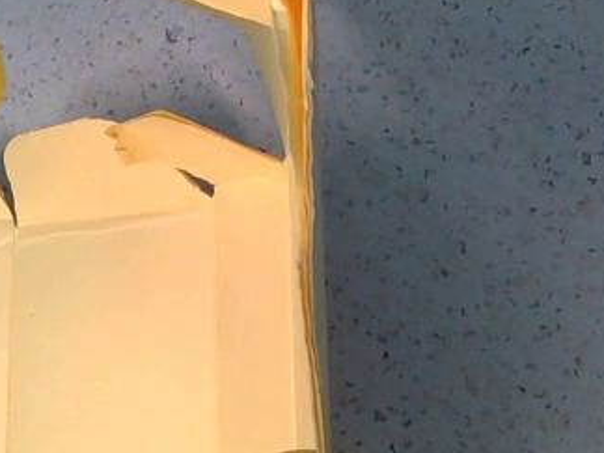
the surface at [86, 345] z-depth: 28.2 centimeters
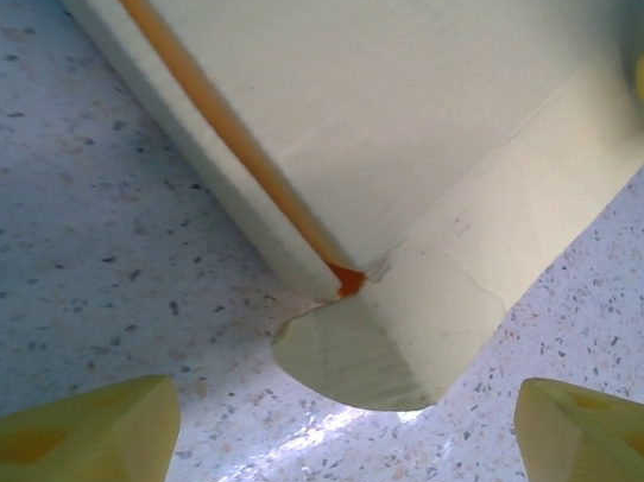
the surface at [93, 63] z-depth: 12.9 centimeters
